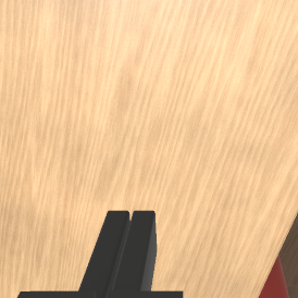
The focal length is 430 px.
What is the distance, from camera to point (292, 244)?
1.069 meters

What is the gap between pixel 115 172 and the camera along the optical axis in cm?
22.5

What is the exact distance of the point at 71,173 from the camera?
0.750 feet

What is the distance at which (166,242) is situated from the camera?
0.241 meters

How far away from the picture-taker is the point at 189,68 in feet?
0.647

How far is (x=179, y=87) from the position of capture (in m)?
0.202
